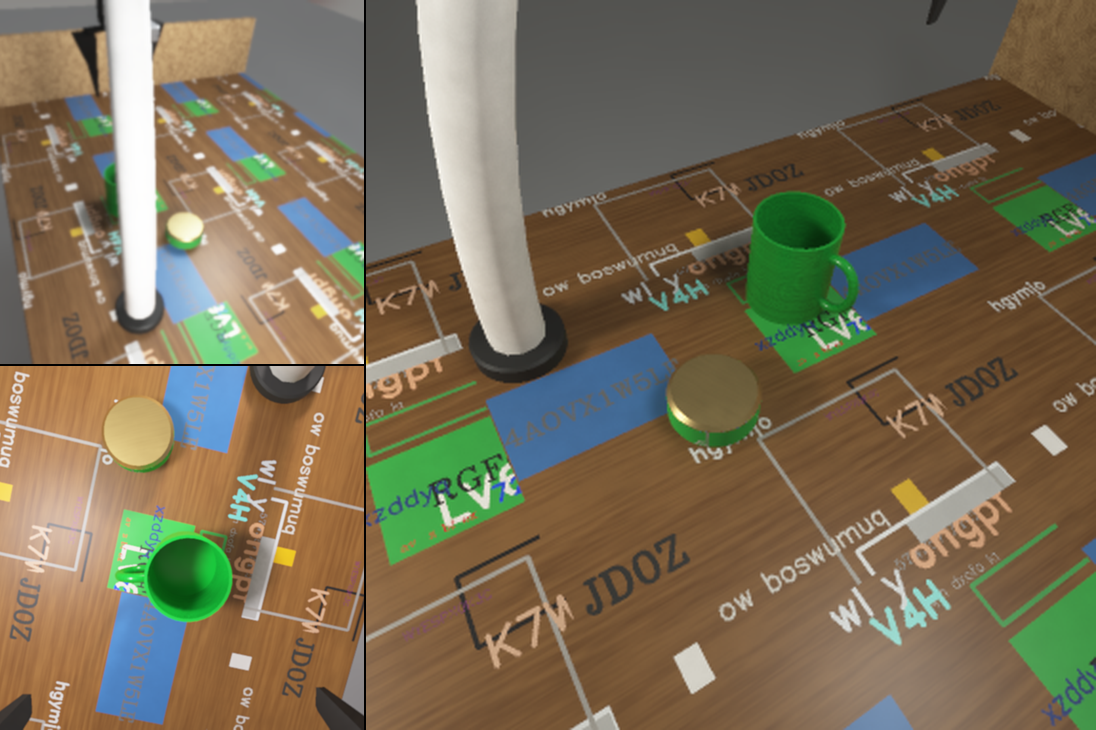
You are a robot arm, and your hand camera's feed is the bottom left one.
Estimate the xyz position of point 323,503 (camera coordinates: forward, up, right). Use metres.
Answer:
(0.413, 0.059, 0.186)

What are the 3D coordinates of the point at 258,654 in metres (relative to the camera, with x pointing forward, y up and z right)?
(0.429, -0.145, 0.104)

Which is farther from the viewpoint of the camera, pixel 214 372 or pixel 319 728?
pixel 319 728

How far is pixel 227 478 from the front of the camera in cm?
40.7

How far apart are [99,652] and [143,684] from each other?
7.5cm

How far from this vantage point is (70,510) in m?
0.405

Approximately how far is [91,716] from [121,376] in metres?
0.447

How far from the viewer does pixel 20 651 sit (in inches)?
16.52

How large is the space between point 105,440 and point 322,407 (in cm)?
27.6

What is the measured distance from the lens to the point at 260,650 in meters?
0.428

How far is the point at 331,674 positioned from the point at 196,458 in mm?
347

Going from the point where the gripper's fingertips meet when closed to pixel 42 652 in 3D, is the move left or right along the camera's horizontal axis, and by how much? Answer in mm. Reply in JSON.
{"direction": "left", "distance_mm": 183}

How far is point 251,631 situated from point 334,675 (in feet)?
0.434

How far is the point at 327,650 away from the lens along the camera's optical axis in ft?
1.414

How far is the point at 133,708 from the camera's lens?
16.97 inches

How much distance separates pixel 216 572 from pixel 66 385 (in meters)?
0.299

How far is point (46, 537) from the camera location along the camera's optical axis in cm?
40.7

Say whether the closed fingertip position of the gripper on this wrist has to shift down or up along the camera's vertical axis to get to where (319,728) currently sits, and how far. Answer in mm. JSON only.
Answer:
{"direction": "down", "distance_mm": 195}

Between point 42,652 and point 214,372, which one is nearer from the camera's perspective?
point 214,372

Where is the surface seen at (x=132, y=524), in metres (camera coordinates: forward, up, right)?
(0.409, 0.031, -0.064)

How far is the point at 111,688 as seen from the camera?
0.427m

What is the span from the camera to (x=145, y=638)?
42.3 cm

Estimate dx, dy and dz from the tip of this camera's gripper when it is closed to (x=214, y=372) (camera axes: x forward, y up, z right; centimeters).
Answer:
(27.5, 27.8, 4.3)
